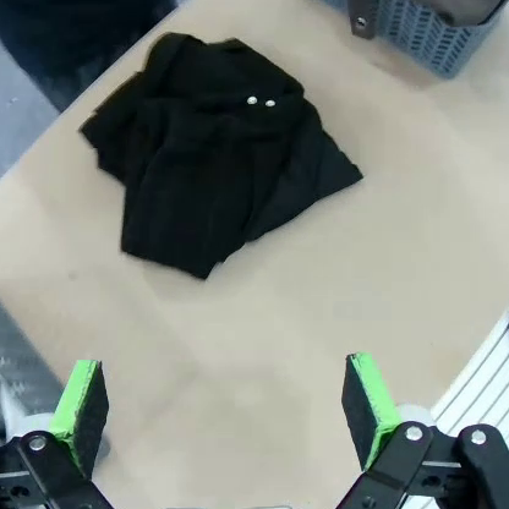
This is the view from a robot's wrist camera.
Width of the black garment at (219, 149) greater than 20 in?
No.
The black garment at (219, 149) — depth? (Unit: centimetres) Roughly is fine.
About 44 cm.
